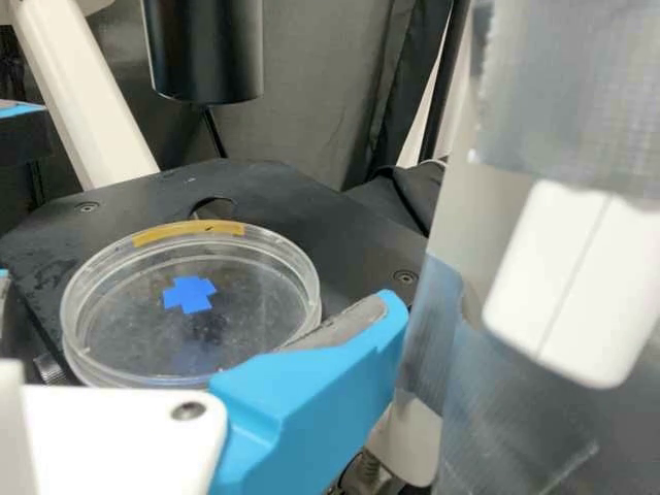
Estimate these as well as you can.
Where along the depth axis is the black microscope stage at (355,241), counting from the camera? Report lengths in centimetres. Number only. 25.3
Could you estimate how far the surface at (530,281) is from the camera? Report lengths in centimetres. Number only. 6.5
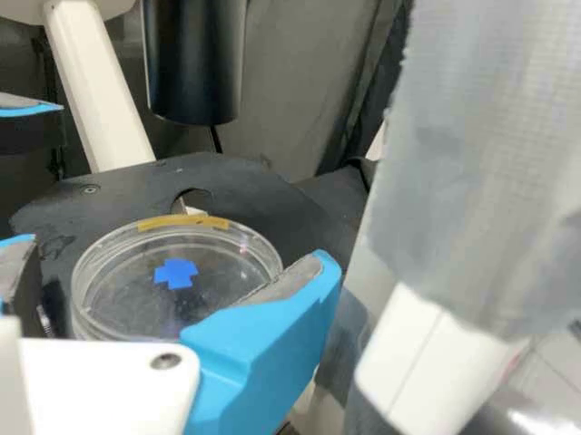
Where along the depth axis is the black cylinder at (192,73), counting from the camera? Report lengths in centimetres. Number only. 18.1
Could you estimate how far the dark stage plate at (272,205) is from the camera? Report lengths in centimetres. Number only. 29.1
